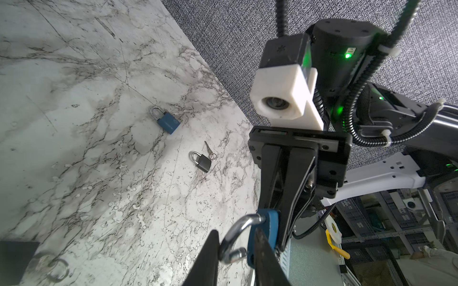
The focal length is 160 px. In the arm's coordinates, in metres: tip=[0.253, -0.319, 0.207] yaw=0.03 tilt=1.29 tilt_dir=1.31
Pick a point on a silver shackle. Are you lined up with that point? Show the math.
Silver shackle: pixel (238, 230)
Going straight down, the gripper lands at: (122, 269)
Gap right in the image ≈ -0.005 m (measured parallel to the ground, though from here the point appears right of the landing spot)
Gap up in the image ≈ 0.002 m
Image right, in the arm's axes = (cos(yaw), sin(yaw)) = (cos(0.03), sin(0.03)) = (1.000, 0.030)
Image up, in the arm's axes = (-sin(yaw), cos(yaw)) = (-0.030, 1.000)
Move = gap right * image right + gap up * image up = -0.005 * (1.000, 0.030) + 0.002 * (-0.030, 1.000) = (-0.005, 0.002) m
Goal = tip + move = (0.253, -0.319) + (-0.005, 0.002) = (0.248, -0.317) m
Length of the move = sqrt((-0.005)^2 + 0.002^2) = 0.005 m
Lined up (within 0.02 m)? 0.005 < 0.02, so yes
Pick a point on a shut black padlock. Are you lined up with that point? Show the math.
Shut black padlock: pixel (203, 161)
Going straight down, the gripper lands at: (122, 269)
Gap right in the image ≈ 0.085 m
Gap up in the image ≈ 0.190 m
Image right, in the arm's axes = (cos(yaw), sin(yaw)) = (cos(0.03), sin(0.03)) = (1.000, 0.030)
Image up, in the arm's axes = (-sin(yaw), cos(yaw)) = (-0.030, 1.000)
Move = gap right * image right + gap up * image up = 0.085 * (1.000, 0.030) + 0.190 * (-0.030, 1.000) = (0.079, 0.193) m
Goal = tip + move = (0.253, -0.319) + (0.079, 0.193) = (0.332, -0.126) m
Length of the move = sqrt(0.079^2 + 0.193^2) = 0.209 m
Lined up (within 0.02 m)? 0.209 >= 0.02, so no
